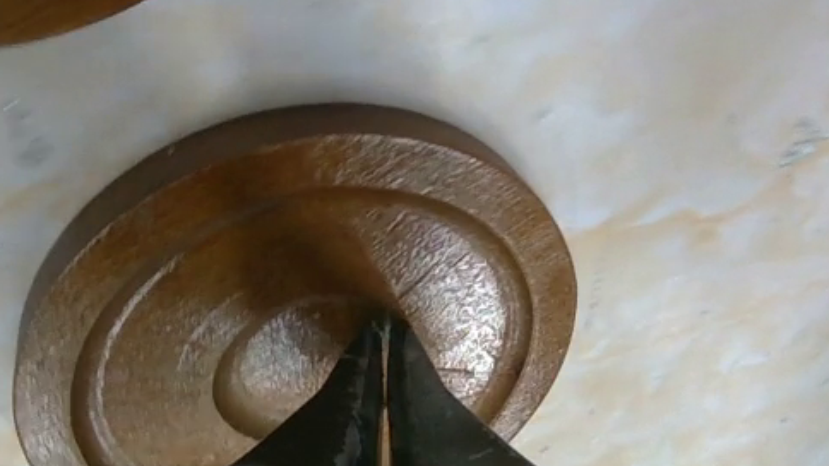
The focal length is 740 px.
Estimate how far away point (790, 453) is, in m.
0.251
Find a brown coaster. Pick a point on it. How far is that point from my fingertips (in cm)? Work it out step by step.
Where the fingertips would meet: at (385, 348), depth ≈ 14.9 cm
Brown coaster: at (321, 213), depth ≈ 12.6 cm
Ahead = object depth - fingertip depth = 12.6 - 14.9 = -2.3 cm
Right of the fingertips ≈ -1.1 cm
Down from the fingertips ≈ -2.6 cm
Straight-line distance = √(ahead² + right² + down²) = √((-2.3)² + (-1.1)² + (-2.6)²) = 3.6 cm
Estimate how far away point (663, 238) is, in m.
0.167
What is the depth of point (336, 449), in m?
0.087
